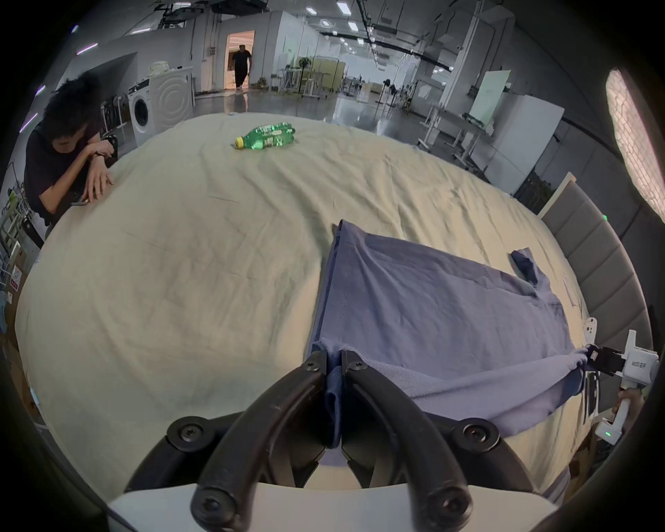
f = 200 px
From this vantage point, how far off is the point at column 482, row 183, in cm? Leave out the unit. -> 65.8
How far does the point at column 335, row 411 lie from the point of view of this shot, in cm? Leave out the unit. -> 8.2
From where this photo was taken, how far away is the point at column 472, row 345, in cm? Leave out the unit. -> 20.3
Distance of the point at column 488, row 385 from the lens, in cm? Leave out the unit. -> 16.9
